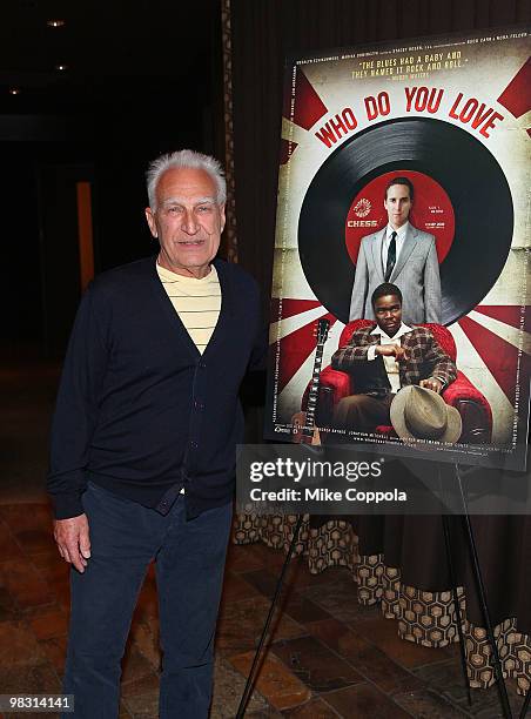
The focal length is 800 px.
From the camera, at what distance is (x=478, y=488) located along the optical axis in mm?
2316

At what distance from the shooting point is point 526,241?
71.9 inches

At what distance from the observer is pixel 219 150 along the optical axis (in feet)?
13.6

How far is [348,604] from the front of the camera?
9.66ft

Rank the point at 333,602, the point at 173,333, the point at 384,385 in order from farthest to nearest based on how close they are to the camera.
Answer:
1. the point at 333,602
2. the point at 384,385
3. the point at 173,333

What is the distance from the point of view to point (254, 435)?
146 inches

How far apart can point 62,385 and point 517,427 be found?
1.02m

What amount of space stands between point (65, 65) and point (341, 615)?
5360mm

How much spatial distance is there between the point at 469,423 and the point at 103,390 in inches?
33.2

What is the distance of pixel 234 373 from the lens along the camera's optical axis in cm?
180

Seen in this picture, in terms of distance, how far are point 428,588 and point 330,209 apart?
1270 mm

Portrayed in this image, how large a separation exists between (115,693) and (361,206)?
1307mm

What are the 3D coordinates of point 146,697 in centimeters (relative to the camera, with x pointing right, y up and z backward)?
(-34, -97, -231)

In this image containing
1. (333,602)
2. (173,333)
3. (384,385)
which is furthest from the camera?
(333,602)

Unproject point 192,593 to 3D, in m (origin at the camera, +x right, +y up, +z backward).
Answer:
(-0.17, -0.54, -1.83)

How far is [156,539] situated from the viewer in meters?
1.75

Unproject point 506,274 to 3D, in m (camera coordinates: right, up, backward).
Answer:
(0.56, 0.20, -1.86)

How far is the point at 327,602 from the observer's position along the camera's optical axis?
2969 millimetres

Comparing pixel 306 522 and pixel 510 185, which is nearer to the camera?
pixel 510 185

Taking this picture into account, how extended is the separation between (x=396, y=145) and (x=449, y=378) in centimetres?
60

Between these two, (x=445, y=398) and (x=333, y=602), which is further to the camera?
(x=333, y=602)

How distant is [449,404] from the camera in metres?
1.90

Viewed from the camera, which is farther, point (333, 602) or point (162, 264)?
point (333, 602)
